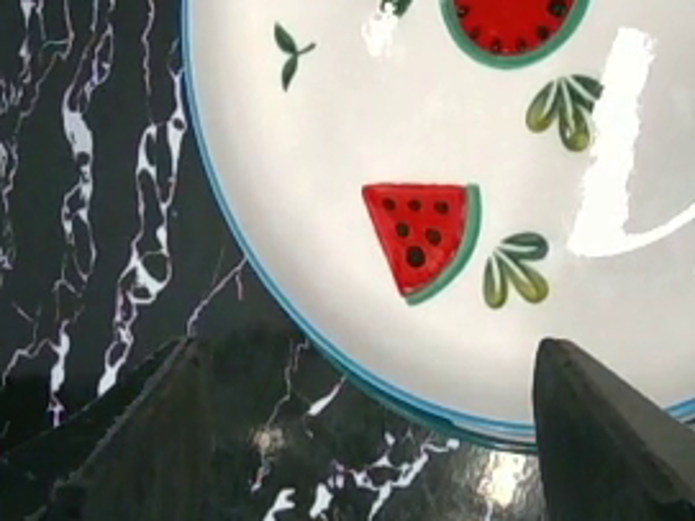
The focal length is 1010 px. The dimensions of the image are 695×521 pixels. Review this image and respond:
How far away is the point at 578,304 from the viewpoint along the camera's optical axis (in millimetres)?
238

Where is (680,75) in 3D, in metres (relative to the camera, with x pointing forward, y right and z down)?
(0.219, 0.074, -0.041)

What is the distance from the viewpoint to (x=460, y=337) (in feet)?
0.839

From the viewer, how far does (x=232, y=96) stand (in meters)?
0.288

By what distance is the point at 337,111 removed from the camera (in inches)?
10.86

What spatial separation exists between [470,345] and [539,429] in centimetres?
10.7

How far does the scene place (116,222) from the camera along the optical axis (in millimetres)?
451

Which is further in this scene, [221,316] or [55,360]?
[55,360]

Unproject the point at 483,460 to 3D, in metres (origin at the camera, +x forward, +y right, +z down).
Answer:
(0.350, 0.047, 0.069)

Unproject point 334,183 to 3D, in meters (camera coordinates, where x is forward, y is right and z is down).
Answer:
(0.277, -0.003, -0.021)

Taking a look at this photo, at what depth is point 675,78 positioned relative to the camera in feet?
0.719

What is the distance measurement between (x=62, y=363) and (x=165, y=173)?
4.35 inches

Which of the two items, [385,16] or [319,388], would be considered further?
[319,388]

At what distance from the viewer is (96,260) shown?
460 millimetres

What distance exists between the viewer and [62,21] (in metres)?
0.466

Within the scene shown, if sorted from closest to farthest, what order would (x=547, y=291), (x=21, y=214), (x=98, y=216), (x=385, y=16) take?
(x=547, y=291), (x=385, y=16), (x=98, y=216), (x=21, y=214)

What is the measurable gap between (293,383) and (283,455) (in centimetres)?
2.9

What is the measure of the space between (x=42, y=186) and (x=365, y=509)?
0.728ft

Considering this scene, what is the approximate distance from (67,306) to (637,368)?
1.032 ft

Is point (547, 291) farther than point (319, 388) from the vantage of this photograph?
No

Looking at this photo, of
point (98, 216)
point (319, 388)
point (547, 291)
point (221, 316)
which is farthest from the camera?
point (98, 216)

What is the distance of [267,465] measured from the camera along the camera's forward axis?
1.333ft

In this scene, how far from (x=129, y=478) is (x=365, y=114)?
0.181m
